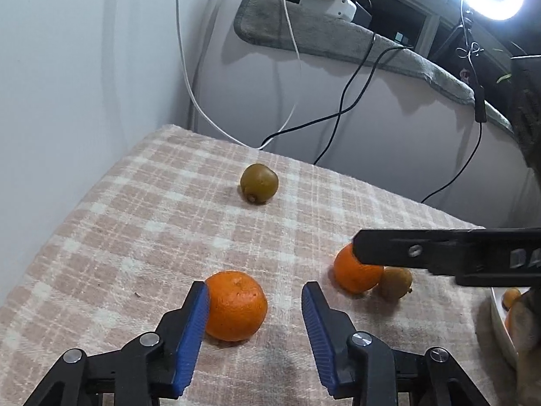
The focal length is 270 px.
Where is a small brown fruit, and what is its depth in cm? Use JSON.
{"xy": [260, 181], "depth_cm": 22.2}
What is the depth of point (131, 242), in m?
0.168
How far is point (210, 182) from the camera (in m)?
0.239
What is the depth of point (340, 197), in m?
0.272
